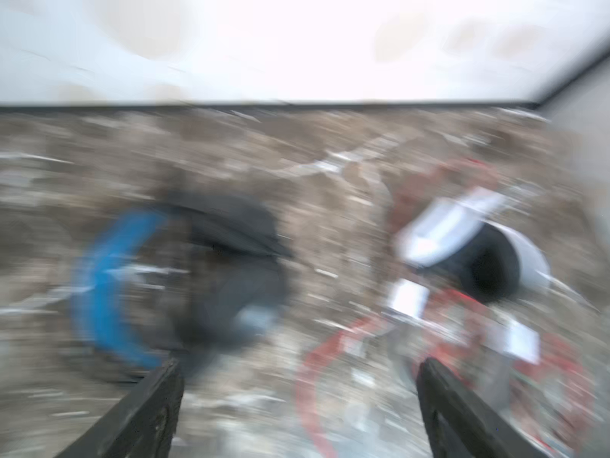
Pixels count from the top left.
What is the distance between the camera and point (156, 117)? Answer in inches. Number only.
13.5
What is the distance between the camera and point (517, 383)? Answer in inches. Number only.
13.6
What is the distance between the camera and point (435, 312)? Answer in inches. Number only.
13.8
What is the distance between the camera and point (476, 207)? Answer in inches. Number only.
12.0
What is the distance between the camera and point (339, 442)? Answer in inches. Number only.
10.9
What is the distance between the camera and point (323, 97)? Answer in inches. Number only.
17.2
